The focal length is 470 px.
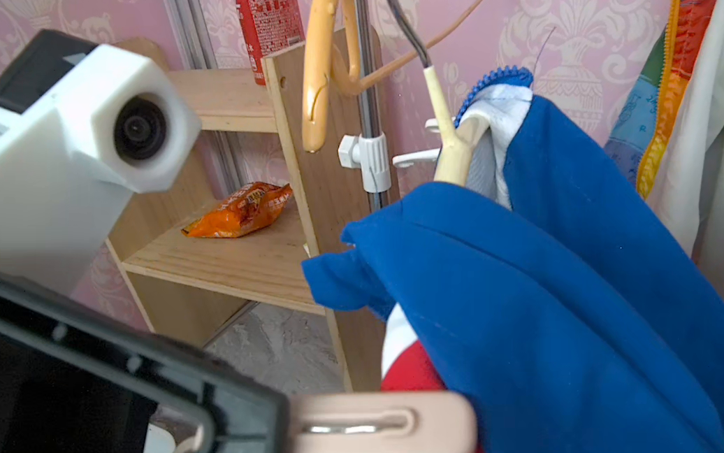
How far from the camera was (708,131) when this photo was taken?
332 millimetres

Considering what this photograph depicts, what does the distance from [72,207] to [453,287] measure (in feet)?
0.387

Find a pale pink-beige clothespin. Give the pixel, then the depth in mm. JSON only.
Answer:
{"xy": [379, 432], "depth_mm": 87}

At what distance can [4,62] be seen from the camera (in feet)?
2.099

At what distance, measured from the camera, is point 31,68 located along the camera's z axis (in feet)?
0.497

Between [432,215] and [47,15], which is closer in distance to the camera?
[432,215]

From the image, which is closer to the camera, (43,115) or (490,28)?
(43,115)

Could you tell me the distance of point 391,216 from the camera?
0.417ft

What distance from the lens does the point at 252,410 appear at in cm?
8.8

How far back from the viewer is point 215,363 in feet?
0.316

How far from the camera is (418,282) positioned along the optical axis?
0.106 meters

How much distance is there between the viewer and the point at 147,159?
0.517 ft

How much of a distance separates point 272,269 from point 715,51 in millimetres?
532

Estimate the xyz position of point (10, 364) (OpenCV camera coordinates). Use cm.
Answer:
(-7.5, 2.8, 10.7)

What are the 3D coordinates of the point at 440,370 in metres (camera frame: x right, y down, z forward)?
(0.017, 0.028, 0.095)

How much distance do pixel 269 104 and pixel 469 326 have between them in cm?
45.2

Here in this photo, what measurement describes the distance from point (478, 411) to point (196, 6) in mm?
844

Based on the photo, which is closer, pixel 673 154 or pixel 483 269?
pixel 483 269
